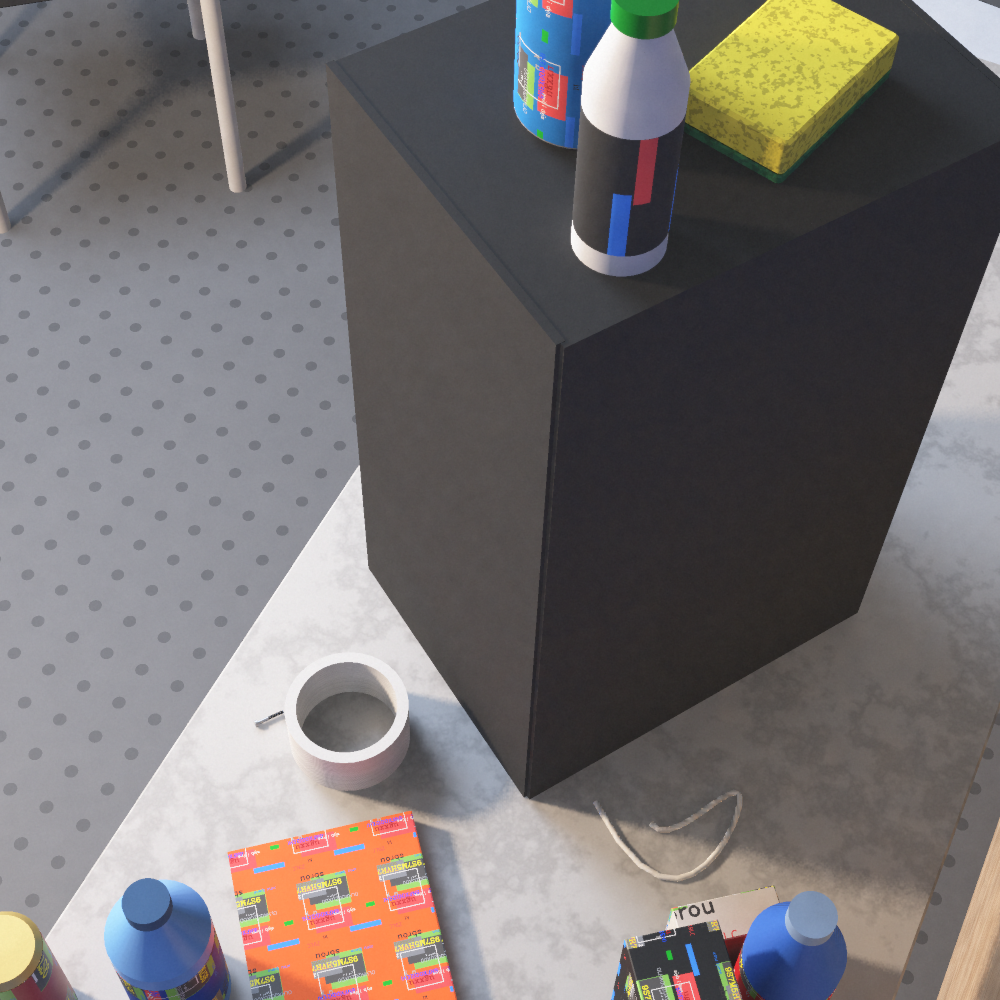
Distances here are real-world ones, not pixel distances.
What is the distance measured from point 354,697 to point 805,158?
0.602 m

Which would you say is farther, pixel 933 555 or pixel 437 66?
pixel 933 555

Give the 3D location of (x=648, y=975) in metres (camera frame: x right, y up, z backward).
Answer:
(0.090, -0.287, -1.030)

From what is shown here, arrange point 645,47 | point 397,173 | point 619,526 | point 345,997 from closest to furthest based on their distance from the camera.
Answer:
point 645,47 < point 397,173 < point 619,526 < point 345,997

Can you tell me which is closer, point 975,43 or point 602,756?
point 602,756

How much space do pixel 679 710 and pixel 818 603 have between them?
0.446 feet

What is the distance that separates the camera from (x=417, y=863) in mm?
1241

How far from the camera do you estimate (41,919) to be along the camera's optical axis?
2.086 m

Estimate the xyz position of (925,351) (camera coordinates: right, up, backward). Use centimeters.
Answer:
(27.1, 9.5, -108.8)

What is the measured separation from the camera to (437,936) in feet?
3.971

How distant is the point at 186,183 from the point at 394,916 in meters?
1.826

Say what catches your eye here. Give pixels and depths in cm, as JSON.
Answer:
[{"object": "bottle", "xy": [793, 951], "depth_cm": 104.8}]

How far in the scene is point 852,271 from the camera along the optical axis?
955mm

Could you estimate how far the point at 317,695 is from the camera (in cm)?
132.2

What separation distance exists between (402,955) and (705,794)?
0.859ft

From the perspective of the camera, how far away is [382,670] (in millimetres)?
1296

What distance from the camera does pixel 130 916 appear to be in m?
1.060

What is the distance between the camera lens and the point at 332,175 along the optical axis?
280.9 cm
